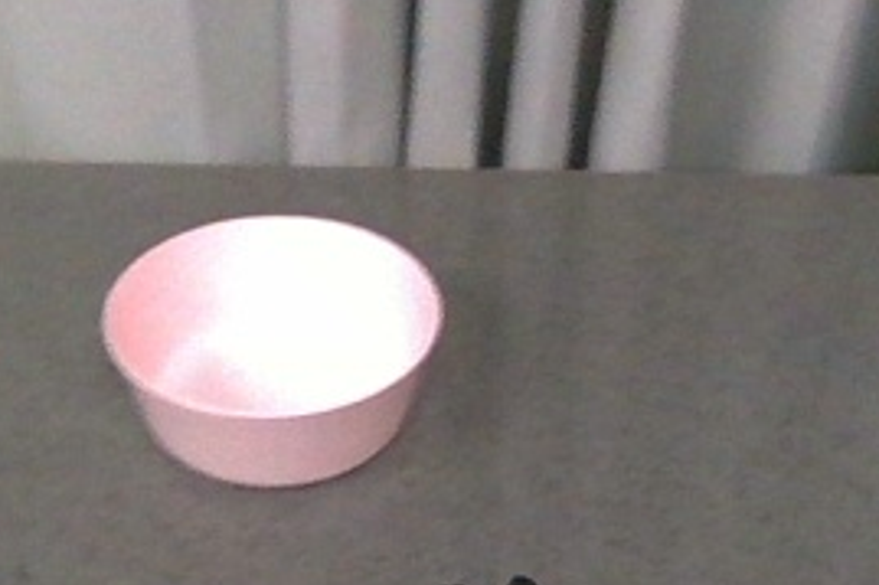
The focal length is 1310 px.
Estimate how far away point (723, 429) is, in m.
0.489
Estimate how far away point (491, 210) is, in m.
0.618
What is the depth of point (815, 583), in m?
0.425
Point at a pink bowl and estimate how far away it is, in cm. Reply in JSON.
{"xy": [272, 341], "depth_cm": 52.2}
